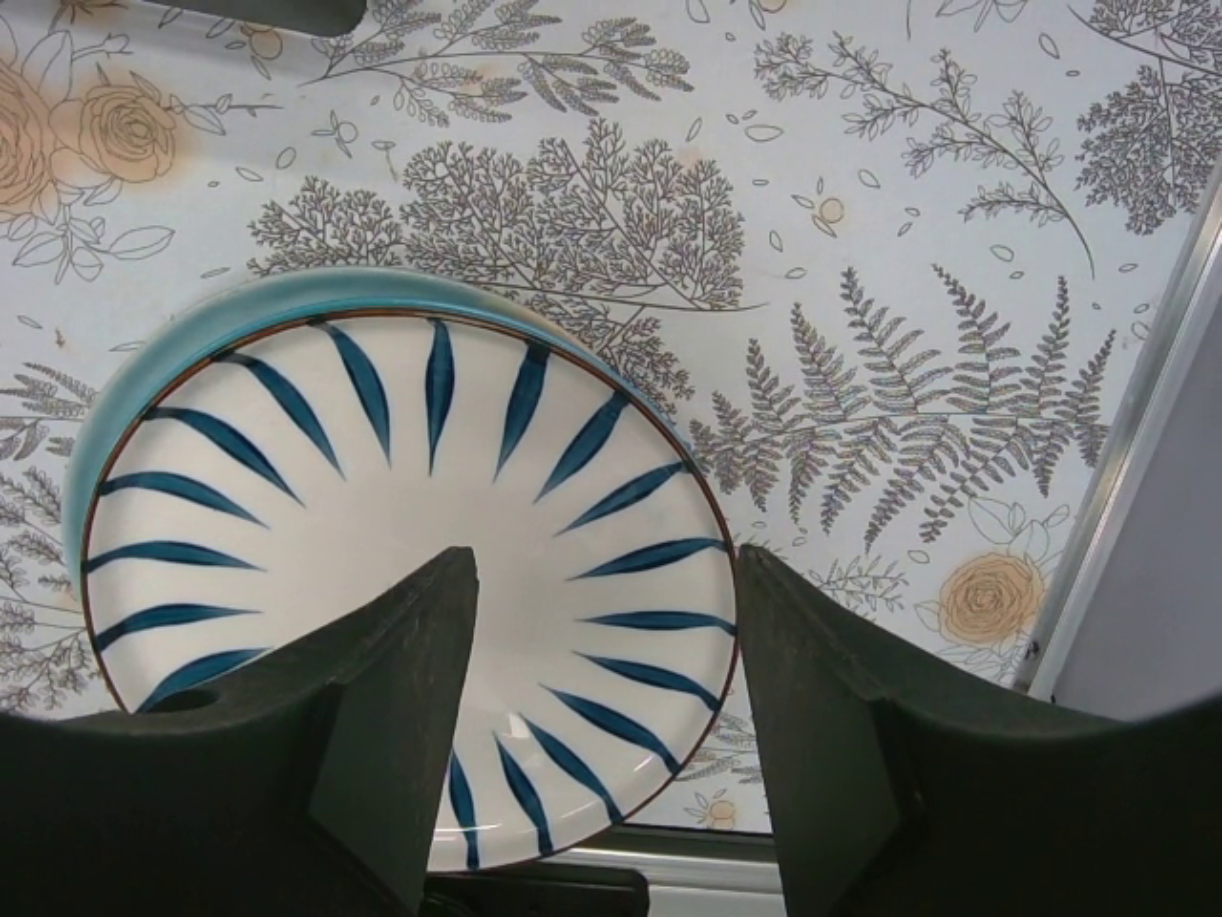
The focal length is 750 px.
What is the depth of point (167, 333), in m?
0.23
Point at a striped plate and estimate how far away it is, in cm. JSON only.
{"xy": [337, 447], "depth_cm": 22.3}
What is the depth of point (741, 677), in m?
0.29
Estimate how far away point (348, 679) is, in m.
0.08
